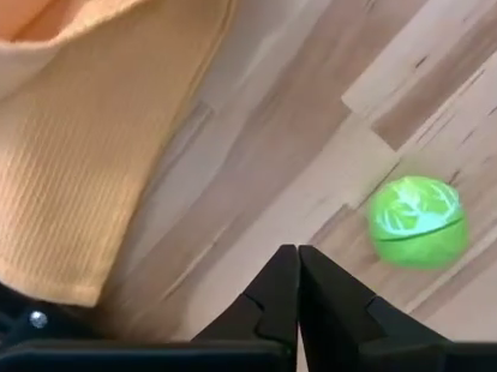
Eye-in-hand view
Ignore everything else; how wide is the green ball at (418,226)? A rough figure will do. About 48 millimetres
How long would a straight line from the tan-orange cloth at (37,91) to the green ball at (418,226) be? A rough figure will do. About 197 millimetres
